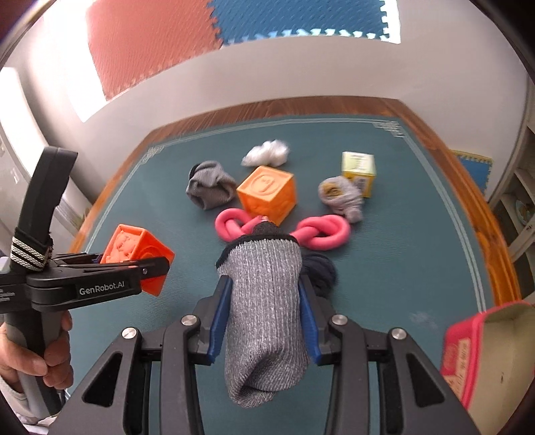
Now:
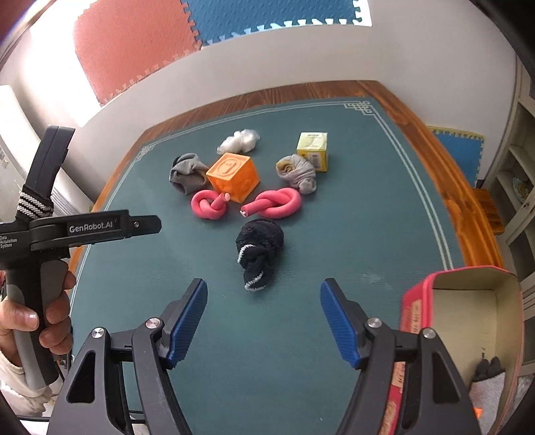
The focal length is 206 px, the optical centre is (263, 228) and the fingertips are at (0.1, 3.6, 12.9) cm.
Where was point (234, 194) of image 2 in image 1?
[270, 217]
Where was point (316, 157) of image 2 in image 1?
[363, 182]
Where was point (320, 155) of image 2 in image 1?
[368, 180]
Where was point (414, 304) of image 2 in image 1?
[461, 342]
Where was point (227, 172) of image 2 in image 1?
[265, 190]
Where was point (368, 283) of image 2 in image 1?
[417, 323]
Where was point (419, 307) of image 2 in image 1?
[467, 345]
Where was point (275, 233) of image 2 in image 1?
[332, 272]
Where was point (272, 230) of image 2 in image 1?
[329, 268]
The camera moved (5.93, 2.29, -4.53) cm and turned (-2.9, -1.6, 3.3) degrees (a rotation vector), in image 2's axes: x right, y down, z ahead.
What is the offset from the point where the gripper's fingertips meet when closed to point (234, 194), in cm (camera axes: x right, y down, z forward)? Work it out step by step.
Same point in image 1: (270, 217)
Lens distortion: small
With the camera's turn undone = (270, 217) rotated by (2.9, 1.6, -3.3) degrees = (275, 206)
Shift in x = 275 - 234 = 41 px
Pixels from centre = 275 - 263 = 12 px
Depth = (focal length * move right - pixels from centre * move ahead) / shift = (206 * 5.93 - 12 * (-4.53)) / 41 = (1221.58 - (-54.36)) / 41 = 1275.94 / 41 = 31.1 cm
Right of the camera = (x - centre x) * depth / focal length = (234 - 263) * 31.1 / 206 = -4.4 cm
Down from the camera = (y - centre y) * depth / focal length = (194 - 228) * 31.1 / 206 = -5.1 cm
From the fingertips = (right, down, depth) - fingertips = (-4.4, -5.1, 31.1) - (0.1, 3.6, 12.9) = (-4.5, -8.7, 18.2) cm
Between the fingers? no
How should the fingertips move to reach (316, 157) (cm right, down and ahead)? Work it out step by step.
Same point in image 1: (363, 182)
Lens distortion: too large to triangulate
Estimated depth ≈ 29.2 cm
Right of the camera ≈ 8.0 cm
Down from the camera ≈ -10.7 cm
From the fingertips = (right, down, depth) - fingertips = (8.0, -10.7, 29.2) - (0.1, 3.6, 12.9) = (7.9, -14.3, 16.3) cm
Between the fingers? no
